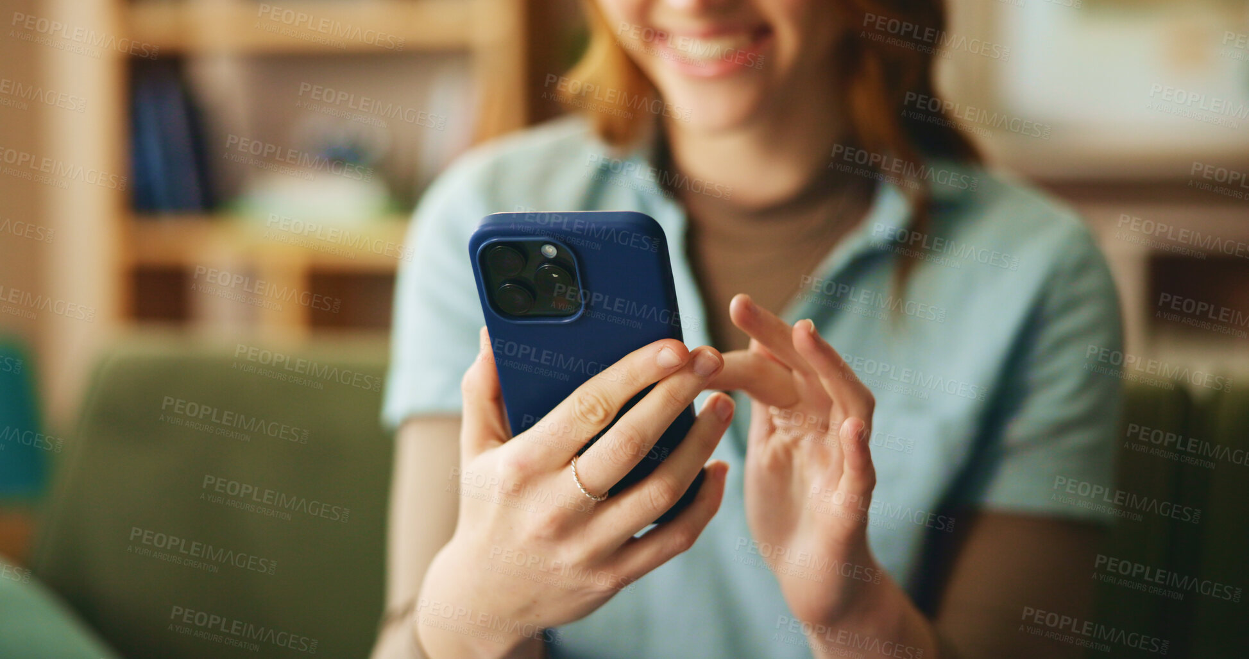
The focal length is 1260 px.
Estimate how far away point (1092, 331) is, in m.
0.757
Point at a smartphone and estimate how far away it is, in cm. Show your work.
Pixel: (576, 312)
Opposite edges: (531, 214), (666, 519)
Span in pixels = √((666 - 531)² + (519 - 214)²) = 334 px
Actual span ≈ 14.3 cm
Depth = focal length × actual span / span in pixels = 1260 × 14.3 / 334 = 53.9 cm
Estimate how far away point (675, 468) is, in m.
0.561
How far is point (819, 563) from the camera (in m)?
0.608
